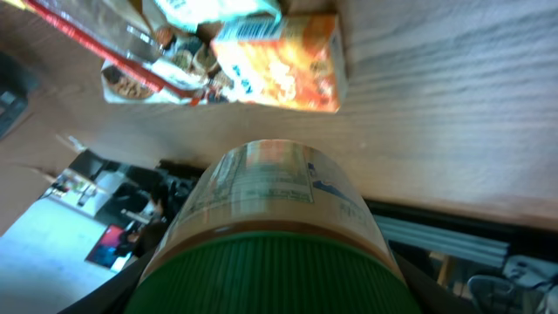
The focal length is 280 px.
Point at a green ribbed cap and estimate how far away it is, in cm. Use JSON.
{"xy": [274, 271], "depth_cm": 5.5}
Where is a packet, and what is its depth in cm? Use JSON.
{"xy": [280, 58], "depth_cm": 15.9}
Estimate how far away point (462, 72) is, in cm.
14.7
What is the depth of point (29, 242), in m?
3.451
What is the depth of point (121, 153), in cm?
68.1
